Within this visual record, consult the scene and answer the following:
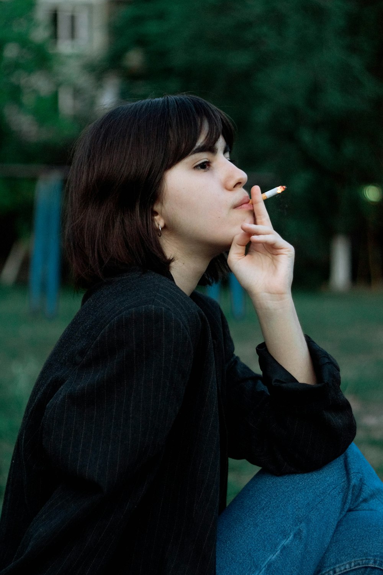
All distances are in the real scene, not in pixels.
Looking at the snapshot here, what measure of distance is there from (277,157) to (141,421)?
14.7 meters

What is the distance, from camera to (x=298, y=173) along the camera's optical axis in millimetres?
15398

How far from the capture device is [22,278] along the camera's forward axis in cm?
1931

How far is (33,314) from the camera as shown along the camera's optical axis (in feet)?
29.7

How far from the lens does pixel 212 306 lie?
5.84 ft

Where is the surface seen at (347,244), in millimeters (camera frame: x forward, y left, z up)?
(19312, -4542, 1246)

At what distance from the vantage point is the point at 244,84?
1591 cm

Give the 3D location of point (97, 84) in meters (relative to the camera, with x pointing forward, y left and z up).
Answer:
(18.75, 2.65, 5.74)

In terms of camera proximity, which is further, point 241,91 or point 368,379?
point 241,91

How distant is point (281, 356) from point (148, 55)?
17576 millimetres

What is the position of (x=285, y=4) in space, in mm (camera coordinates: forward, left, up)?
(14453, -2045, 6184)

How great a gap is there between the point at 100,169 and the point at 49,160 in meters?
17.7

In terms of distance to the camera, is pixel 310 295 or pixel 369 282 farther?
pixel 369 282

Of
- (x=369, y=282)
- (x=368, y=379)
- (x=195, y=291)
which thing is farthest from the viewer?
(x=369, y=282)

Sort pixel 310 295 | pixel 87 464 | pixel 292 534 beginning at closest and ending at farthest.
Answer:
pixel 87 464
pixel 292 534
pixel 310 295

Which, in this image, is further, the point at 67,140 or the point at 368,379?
the point at 67,140

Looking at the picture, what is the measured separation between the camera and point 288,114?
49.3 ft

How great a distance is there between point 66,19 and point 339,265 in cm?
1220

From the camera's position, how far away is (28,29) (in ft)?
57.5

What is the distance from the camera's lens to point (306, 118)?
15094mm

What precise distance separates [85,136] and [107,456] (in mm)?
819

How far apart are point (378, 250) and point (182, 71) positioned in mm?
7512

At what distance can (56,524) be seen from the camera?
1170 mm
